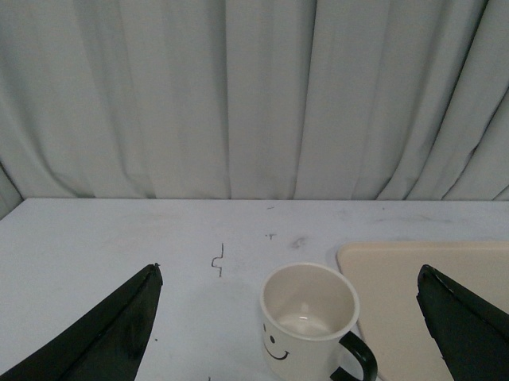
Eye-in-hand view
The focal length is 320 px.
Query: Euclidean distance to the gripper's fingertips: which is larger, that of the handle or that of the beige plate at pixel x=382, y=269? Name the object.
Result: the beige plate
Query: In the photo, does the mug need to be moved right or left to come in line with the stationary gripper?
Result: left
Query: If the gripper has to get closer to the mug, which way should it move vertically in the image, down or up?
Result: down
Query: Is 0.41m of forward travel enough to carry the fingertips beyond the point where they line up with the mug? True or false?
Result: true
